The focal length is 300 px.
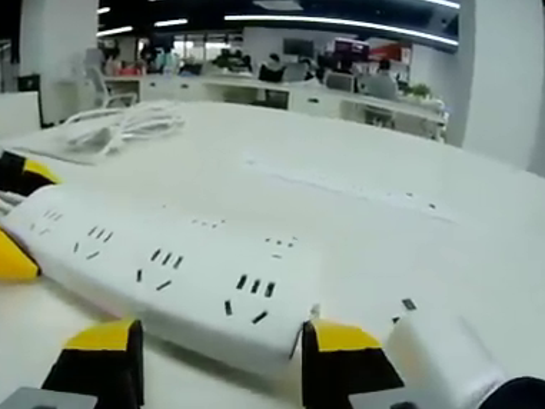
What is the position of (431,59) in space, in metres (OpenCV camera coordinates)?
(2.758, -2.334, 4.133)

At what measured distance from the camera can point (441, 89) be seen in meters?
4.16

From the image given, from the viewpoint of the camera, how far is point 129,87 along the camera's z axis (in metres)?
2.88

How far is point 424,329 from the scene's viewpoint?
0.10 meters

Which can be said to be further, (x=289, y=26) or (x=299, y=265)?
(x=289, y=26)

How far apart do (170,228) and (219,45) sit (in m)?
5.43

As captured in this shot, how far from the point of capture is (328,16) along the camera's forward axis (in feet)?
14.22

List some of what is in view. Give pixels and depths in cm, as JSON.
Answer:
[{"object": "power strip", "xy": [182, 260], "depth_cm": 13.5}, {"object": "white charger", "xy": [455, 359], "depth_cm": 8.6}]

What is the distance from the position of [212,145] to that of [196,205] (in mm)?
211

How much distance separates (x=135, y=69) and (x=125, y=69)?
0.14 meters

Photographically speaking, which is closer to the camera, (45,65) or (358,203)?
(358,203)

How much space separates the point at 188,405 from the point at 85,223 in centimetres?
11.5

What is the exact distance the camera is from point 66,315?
0.395ft

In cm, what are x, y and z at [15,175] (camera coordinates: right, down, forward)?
(-20.2, -2.2, 17.5)

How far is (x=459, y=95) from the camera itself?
8.226 feet

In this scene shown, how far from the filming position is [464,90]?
2.40 meters

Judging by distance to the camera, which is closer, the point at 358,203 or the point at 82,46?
the point at 358,203

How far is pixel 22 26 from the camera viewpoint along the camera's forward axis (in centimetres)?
275.7
